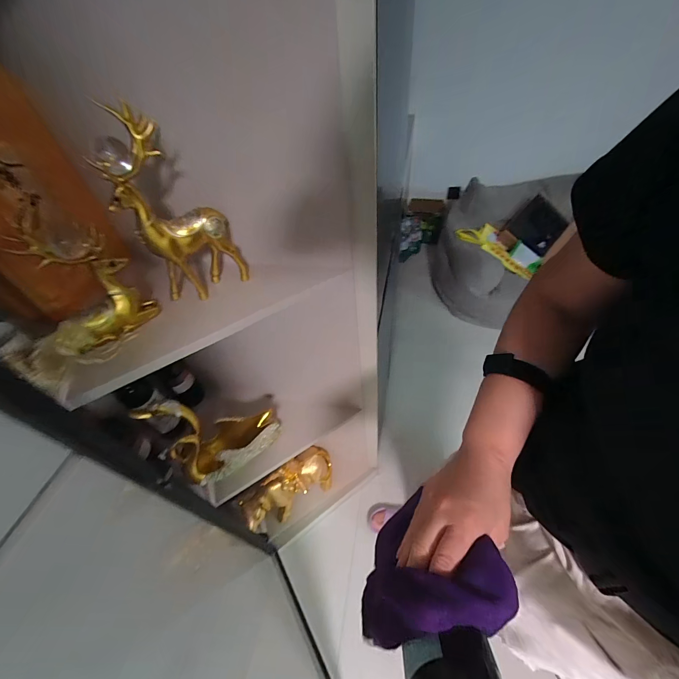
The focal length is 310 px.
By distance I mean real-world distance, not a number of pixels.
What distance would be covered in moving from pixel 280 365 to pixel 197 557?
2.428 feet

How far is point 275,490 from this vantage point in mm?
1024

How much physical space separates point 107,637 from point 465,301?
1.97 meters

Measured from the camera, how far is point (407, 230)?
2.41 meters

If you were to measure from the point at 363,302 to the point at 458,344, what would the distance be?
1280 mm

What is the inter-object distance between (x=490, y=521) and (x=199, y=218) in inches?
19.74

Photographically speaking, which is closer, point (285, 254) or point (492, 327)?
point (285, 254)

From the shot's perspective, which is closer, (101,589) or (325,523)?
(101,589)

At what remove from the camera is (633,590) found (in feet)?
0.83

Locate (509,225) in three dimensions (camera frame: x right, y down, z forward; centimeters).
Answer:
(108.0, -72.8, 194.7)

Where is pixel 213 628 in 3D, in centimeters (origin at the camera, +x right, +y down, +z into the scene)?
(-40.9, 94.3, 99.6)

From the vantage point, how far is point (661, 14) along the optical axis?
0.73m

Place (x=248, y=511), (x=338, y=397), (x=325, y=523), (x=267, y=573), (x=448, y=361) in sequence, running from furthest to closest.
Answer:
(x=448, y=361), (x=325, y=523), (x=267, y=573), (x=248, y=511), (x=338, y=397)

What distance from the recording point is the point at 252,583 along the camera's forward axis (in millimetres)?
1112

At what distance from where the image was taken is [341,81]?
40.4cm

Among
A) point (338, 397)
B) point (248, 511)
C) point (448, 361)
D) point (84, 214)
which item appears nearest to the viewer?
point (84, 214)

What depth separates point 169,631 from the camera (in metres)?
0.92

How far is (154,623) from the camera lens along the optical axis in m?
0.90

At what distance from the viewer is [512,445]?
0.32 meters

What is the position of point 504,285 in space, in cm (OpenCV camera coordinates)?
(95.7, -31.0, 177.2)

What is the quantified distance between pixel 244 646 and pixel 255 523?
41.9cm

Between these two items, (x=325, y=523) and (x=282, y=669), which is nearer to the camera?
(x=282, y=669)

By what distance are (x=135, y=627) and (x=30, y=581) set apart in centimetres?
30.7
